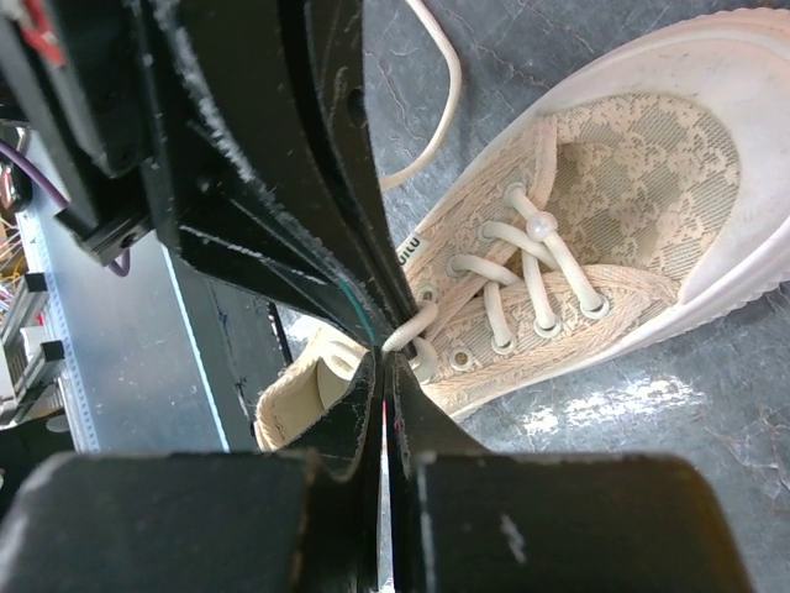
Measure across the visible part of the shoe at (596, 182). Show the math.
Real size: about 9.0 cm
Edges: (559, 84), (657, 342)
Size in pixels = sqrt((657 - 559)^2 + (342 - 84)^2) = 276 px
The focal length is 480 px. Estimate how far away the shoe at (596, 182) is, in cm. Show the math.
Distance = focal length * real size / size in pixels = 480 * 9.0 / 276 = 15.7 cm
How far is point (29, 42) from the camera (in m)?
0.081
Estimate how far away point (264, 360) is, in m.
0.367
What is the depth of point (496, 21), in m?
0.216
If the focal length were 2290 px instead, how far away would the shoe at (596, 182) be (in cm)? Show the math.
Distance = focal length * real size / size in pixels = 2290 * 9.0 / 276 = 74.7 cm
